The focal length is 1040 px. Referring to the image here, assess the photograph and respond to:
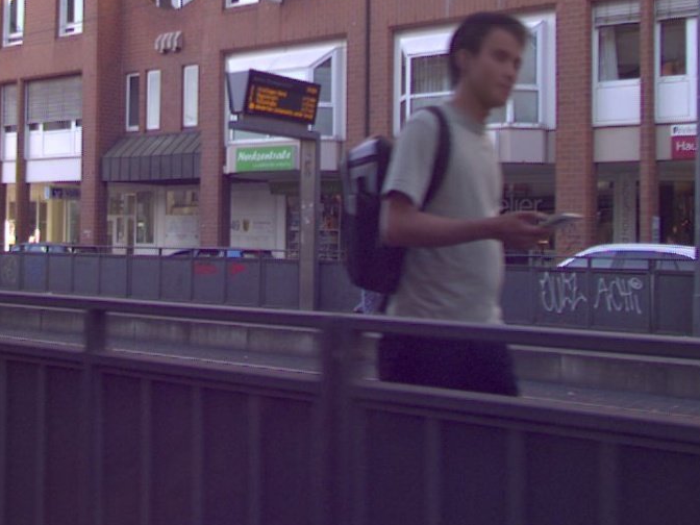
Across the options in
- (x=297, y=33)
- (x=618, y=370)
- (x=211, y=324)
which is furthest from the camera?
(x=297, y=33)

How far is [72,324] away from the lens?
14796mm

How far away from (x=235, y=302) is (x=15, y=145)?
64.8ft

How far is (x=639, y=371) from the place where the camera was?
34.5ft

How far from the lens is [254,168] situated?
2631 centimetres

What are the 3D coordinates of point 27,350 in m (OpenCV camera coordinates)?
(-4.03, 1.09, 12.59)

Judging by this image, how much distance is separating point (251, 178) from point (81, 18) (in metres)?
8.10

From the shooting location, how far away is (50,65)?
3150 cm

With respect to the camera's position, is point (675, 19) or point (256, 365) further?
point (675, 19)

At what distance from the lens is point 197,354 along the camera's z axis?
42.5 feet

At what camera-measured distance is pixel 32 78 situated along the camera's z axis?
105ft

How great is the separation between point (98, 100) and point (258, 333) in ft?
63.7

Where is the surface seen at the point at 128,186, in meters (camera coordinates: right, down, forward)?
(-7.31, -2.38, 33.40)

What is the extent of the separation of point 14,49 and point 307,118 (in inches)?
840

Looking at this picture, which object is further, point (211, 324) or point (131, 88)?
point (131, 88)

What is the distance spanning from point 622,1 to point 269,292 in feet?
36.2

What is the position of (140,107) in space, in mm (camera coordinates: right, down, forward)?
(-6798, -4832, 32610)

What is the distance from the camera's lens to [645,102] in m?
21.9

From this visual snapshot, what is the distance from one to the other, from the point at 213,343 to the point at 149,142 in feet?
59.5

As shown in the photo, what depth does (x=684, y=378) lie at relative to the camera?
33.8ft

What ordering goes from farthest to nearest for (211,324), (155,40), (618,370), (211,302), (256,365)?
(155,40)
(211,302)
(211,324)
(256,365)
(618,370)

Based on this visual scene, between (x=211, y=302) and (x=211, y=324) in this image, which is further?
(x=211, y=302)

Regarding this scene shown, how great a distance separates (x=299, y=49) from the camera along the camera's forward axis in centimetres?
2671
